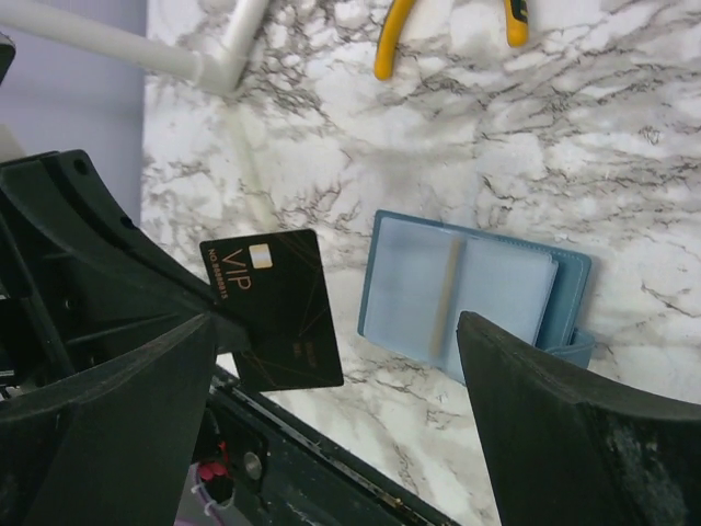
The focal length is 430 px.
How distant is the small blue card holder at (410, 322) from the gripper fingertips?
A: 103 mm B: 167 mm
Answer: B: 167 mm
